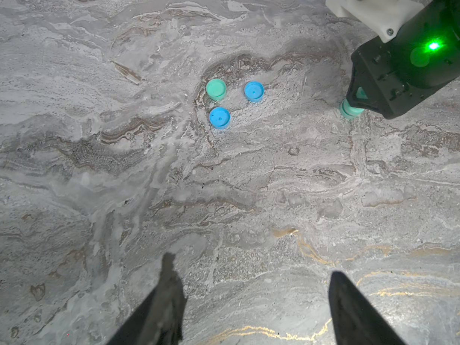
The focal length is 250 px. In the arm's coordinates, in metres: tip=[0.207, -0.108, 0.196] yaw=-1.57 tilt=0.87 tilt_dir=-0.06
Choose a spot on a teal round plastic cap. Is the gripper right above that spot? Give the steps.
Teal round plastic cap: pixel (215, 85)
Spot straight below the gripper: (243, 267)
Offset right in the image ≈ -0.042 m
Offset up in the image ≈ 0.208 m
Image right, in the arm's axes = (cos(yaw), sin(yaw)) = (cos(-1.57), sin(-1.57)) = (0.001, -1.000)
Image up, in the arm's axes = (-sin(yaw), cos(yaw)) = (1.000, 0.001)
Move = offset right × image right + offset up × image up = -0.042 × (0.001, -1.000) + 0.208 × (1.000, 0.001) = (0.208, 0.042) m
New position = tip + move = (0.207, -0.108) + (0.208, 0.042) = (0.415, -0.066) m
Length of the move = √(0.208² + 0.042²) = 0.212 m
Lined up (within 0.02 m)? 0.212 ≥ 0.02, so no
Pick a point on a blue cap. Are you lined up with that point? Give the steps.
Blue cap: pixel (255, 88)
Spot straight below the gripper: (243, 267)
Offset right in the image ≈ 0.012 m
Offset up in the image ≈ 0.205 m
Image right, in the arm's axes = (cos(yaw), sin(yaw)) = (cos(-1.57), sin(-1.57)) = (0.001, -1.000)
Image up, in the arm's axes = (-sin(yaw), cos(yaw)) = (1.000, 0.001)
Move = offset right × image right + offset up × image up = 0.012 × (0.001, -1.000) + 0.205 × (1.000, 0.001) = (0.205, -0.012) m
New position = tip + move = (0.207, -0.108) + (0.205, -0.012) = (0.412, -0.120) m
Length of the move = √(0.205² + (-0.012)²) = 0.205 m
Lined up (within 0.02 m)? 0.205 ≥ 0.02, so no
